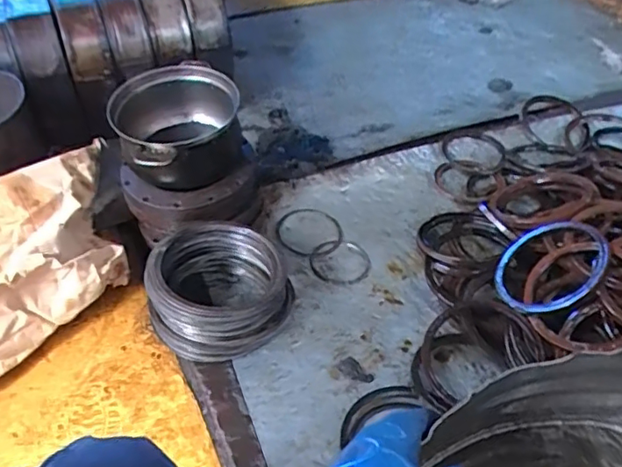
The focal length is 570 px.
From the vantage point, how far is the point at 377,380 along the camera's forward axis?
96.0 centimetres

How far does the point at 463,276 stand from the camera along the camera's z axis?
3.709 ft

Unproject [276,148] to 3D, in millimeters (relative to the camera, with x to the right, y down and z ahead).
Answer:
(-96, -237, 1581)

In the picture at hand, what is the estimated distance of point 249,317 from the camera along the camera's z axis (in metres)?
0.927

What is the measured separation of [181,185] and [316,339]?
432 millimetres

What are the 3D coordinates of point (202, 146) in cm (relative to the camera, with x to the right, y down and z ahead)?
(-21.3, -17.1, 110.5)

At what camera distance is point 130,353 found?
3.463ft

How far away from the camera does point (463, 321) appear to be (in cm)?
105.4

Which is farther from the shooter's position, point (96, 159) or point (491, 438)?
point (96, 159)

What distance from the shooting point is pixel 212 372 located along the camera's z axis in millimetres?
964

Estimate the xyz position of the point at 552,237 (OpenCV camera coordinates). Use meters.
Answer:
(0.463, 0.008, 1.084)

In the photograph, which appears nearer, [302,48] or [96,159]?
[96,159]

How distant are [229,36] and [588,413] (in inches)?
79.28

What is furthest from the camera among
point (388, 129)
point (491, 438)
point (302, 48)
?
point (302, 48)

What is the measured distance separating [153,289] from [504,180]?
2.935 feet

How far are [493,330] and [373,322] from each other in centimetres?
22.1

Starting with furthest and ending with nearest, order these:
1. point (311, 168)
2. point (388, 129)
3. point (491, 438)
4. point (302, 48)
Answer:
point (302, 48), point (388, 129), point (311, 168), point (491, 438)

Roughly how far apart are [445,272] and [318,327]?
0.950ft

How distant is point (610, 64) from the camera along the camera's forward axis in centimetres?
202.6

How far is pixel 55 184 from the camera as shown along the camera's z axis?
1.267 metres

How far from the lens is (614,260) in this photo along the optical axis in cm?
101.8

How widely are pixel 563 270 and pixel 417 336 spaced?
0.296 metres

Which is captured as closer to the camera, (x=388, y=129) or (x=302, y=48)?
(x=388, y=129)
